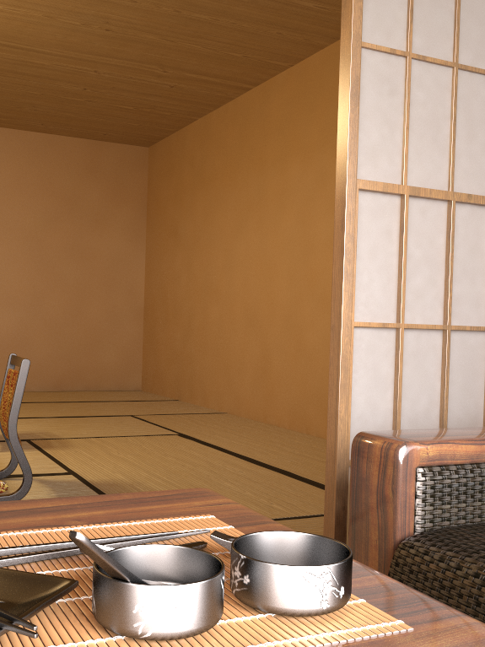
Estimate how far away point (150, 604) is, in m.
0.459
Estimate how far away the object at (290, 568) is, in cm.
52.2
